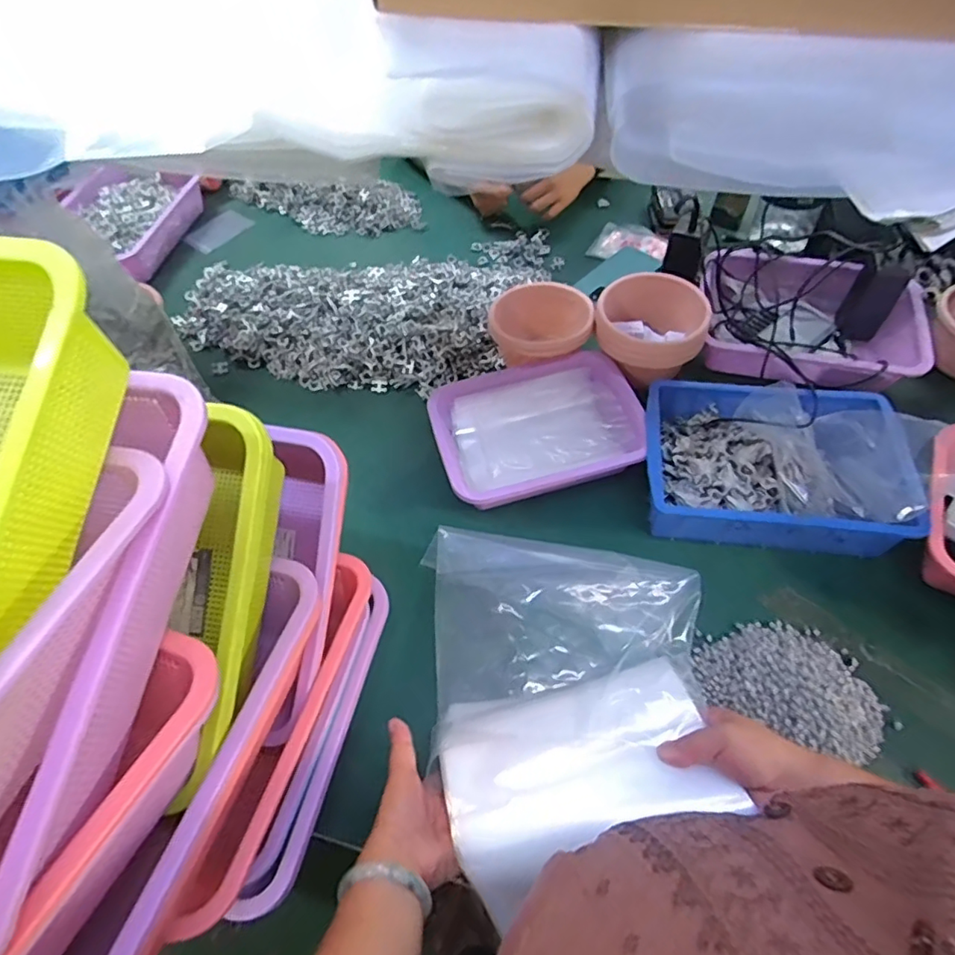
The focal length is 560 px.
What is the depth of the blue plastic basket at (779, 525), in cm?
71.6
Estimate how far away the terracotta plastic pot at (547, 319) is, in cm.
84.5
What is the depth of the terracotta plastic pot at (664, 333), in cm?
82.0
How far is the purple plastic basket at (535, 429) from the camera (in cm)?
77.5
